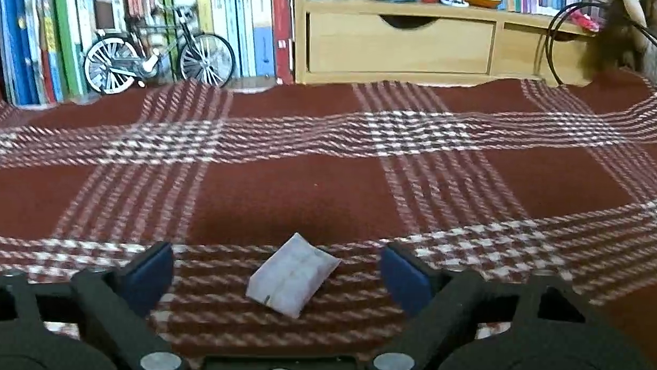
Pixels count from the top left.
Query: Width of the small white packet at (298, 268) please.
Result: About 2.6 cm.
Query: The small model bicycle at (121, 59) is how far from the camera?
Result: About 41.6 cm.
